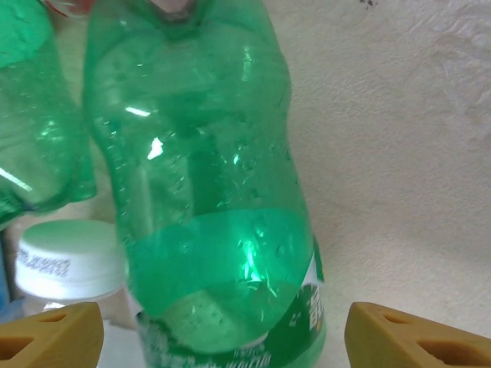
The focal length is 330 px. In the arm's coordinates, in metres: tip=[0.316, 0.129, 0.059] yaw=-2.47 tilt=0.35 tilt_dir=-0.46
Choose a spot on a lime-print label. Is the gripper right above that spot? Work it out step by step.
Lime-print label: pixel (296, 330)
Spot straight below the gripper: (223, 317)
Error right in the picture ≈ 0.021 m
Error up in the picture ≈ 0.000 m
Picture right, in the arm's axes = (cos(yaw), sin(yaw)) = (cos(-2.47), sin(-2.47)) = (-0.783, -0.622)
Picture up, in the arm's axes = (-sin(yaw), cos(yaw)) = (0.622, -0.783)
Move = error right × picture right + error up × picture up = 0.021 × (-0.783, -0.622) + 0.000 × (0.622, -0.783) = (-0.016, -0.013) m
Goal = tip + move = (0.316, 0.129) + (-0.016, -0.013) = (0.300, 0.116) m
Length of the move = √((-0.016)² + (-0.013)²) = 0.021 m
Lined up (within 0.02 m)? 0.021 ≥ 0.02, so no
